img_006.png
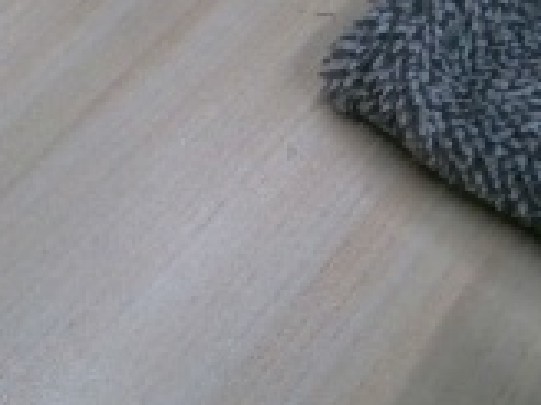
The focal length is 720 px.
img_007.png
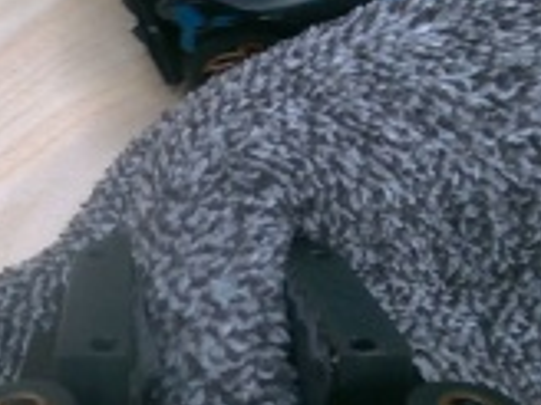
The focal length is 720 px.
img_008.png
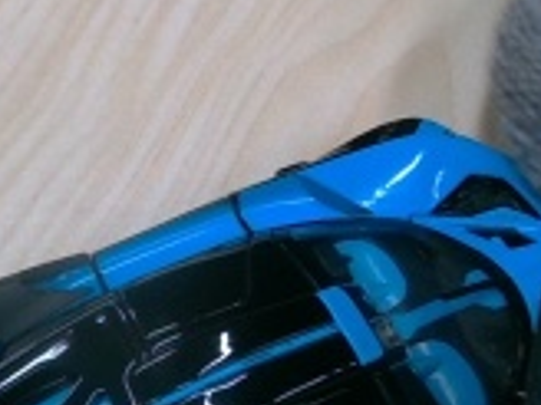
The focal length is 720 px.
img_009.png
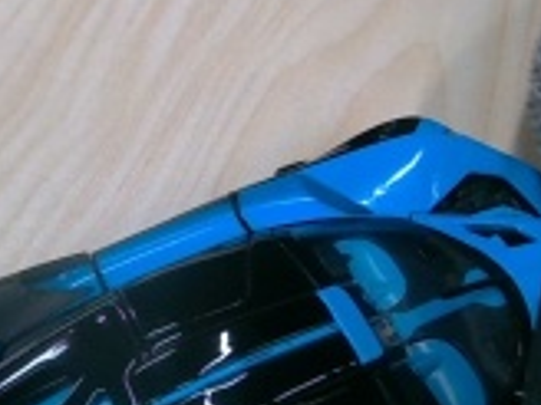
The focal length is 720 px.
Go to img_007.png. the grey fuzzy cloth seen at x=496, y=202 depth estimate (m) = 0.09
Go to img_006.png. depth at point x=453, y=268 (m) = 0.12
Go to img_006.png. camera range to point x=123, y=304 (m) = 0.10
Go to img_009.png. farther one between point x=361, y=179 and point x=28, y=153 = point x=28, y=153
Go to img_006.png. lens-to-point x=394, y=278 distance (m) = 0.11
